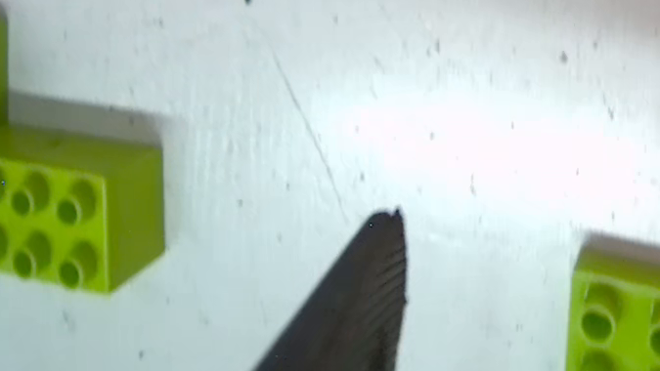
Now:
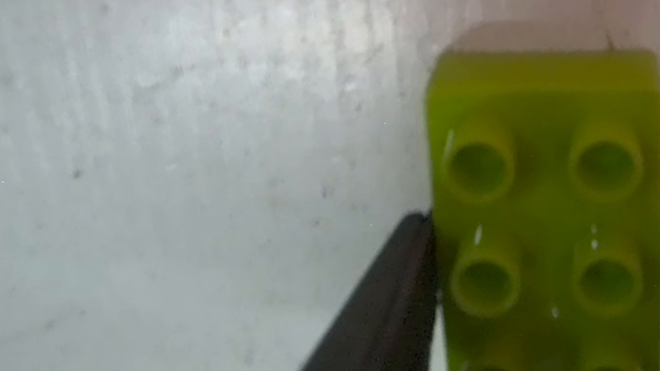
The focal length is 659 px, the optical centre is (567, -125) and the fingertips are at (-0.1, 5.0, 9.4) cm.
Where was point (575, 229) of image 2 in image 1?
out of view
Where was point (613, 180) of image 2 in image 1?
out of view
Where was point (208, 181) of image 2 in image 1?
[454, 305]
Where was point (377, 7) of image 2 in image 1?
[564, 222]
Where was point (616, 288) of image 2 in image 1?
out of view
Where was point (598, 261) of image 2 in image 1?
out of view
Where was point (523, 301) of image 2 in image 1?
out of view
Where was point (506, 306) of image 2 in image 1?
out of view
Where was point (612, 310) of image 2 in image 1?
out of view
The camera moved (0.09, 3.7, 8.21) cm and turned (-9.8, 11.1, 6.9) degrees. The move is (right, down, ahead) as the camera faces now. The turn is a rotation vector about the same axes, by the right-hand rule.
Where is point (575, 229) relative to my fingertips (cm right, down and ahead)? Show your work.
Match in image 1: out of view, so can't triangulate
Depth by eye ~ 8.7 cm
Right of the camera ~ 0.1 cm
Down from the camera ~ 4.4 cm
From the fingertips = (right, down, depth) - fingertips = (0.1, 4.4, 8.7) - (-0.1, 5.0, 9.4) = (0.2, -0.6, -0.7) cm
Would closing now pinch that exact spot? yes
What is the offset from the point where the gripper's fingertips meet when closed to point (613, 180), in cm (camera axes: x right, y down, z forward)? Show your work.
Match in image 1: out of view, so can't triangulate
Depth by eye ~ 8.4 cm
Right of the camera ~ 0.6 cm
Down from the camera ~ 3.7 cm
From the fingertips = (right, down, depth) - fingertips = (0.6, 3.7, 8.4) - (-0.1, 5.0, 9.4) = (0.7, -1.3, -1.0) cm
Would closing now pinch that exact spot? maybe
